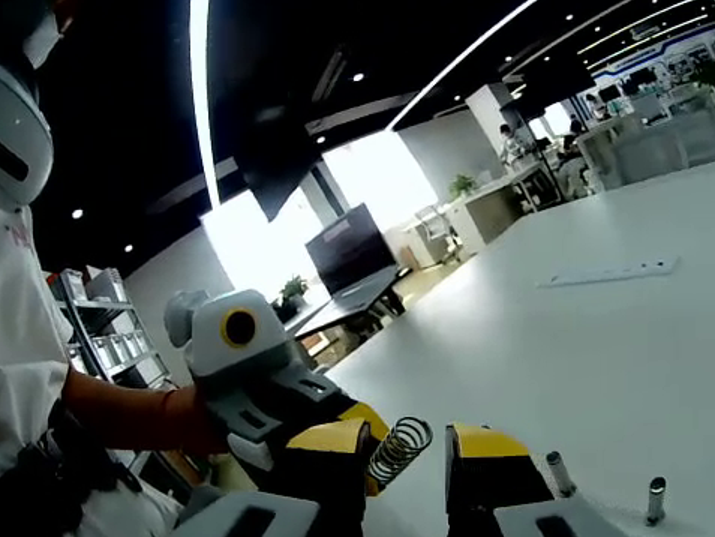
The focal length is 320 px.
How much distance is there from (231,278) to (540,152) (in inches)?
170.96

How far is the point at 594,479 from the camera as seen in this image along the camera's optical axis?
0.165 m

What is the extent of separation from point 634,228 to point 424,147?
5233mm

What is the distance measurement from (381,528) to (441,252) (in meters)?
4.541

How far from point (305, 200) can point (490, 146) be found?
378.3 centimetres

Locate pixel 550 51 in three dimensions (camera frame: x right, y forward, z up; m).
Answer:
(3.357, 4.002, 4.038)

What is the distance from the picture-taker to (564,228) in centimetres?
77.3

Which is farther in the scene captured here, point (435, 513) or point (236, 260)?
point (236, 260)

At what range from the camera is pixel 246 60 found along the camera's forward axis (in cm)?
245.3

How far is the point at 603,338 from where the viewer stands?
313mm

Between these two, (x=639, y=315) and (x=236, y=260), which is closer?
(x=639, y=315)

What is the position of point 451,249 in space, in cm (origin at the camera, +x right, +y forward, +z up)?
(138.4, 453.1, 27.8)

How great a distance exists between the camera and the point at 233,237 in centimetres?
419.9

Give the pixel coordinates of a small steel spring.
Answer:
[399, 449]

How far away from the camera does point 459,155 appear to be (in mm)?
5417

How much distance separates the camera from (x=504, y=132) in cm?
385.1

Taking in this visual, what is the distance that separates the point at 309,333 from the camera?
99.9 centimetres

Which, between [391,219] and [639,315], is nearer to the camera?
[639,315]
